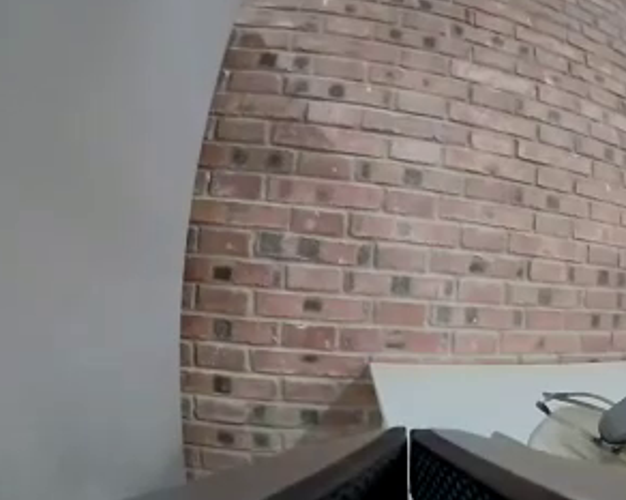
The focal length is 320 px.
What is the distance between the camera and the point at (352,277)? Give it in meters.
0.649 m
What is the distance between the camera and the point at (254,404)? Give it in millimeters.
643 mm
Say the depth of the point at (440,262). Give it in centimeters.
64.1 cm
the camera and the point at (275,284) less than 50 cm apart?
nope
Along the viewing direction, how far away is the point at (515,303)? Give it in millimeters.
623 mm
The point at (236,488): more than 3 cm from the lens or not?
yep
